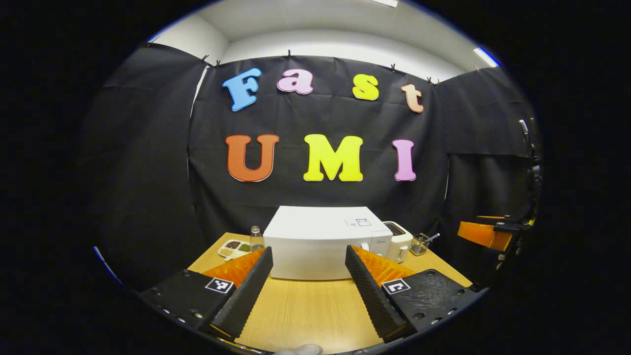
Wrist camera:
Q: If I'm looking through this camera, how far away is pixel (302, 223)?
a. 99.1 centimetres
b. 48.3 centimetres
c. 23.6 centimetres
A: b
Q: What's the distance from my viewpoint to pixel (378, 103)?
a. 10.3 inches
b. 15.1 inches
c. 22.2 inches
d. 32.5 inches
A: d
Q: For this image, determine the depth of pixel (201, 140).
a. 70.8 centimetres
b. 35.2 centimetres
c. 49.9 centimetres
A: a
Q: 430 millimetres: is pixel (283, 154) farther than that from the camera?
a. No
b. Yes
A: b
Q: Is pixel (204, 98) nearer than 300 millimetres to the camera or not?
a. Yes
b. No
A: b
